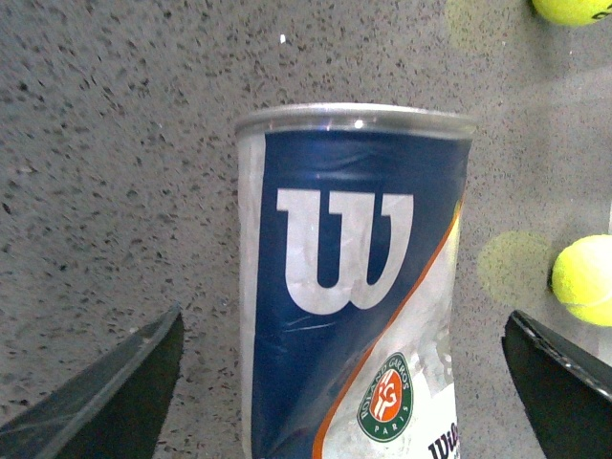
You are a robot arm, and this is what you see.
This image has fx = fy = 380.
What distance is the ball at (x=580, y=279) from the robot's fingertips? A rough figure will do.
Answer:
25 cm
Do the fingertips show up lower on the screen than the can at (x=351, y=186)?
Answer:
Yep
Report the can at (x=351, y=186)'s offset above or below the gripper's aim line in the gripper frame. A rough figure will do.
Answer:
Up: 3 cm
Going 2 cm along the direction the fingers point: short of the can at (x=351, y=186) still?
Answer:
Nope
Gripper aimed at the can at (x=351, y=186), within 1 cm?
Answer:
Nope
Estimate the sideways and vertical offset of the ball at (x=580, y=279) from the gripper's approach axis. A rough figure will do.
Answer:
Right: 19 cm, then down: 9 cm
